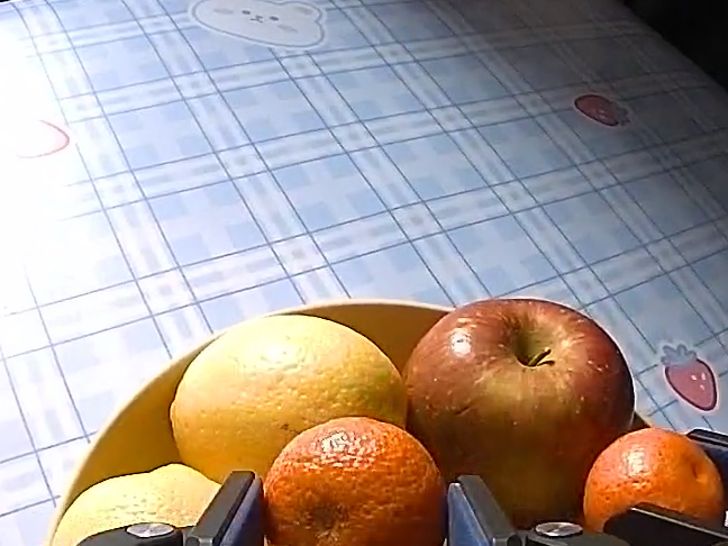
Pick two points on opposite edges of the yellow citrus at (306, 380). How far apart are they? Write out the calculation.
Actual size ≈ 5.3 cm
Opposite edges: (172, 430), (383, 353)
Size in the image = √((383 − 172)² + (430 − 353)²) = 225 px
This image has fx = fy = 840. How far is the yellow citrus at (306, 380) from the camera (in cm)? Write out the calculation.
Distance = focal length × actual size / size in the image = 840 × 5.3 / 225 = 19.8 cm
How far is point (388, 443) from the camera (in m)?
0.139
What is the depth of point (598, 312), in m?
0.300
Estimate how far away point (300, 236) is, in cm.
29.1
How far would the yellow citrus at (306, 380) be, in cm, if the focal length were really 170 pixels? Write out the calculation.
Distance = focal length × actual size / size in the image = 170 × 5.3 / 225 = 4.0 cm
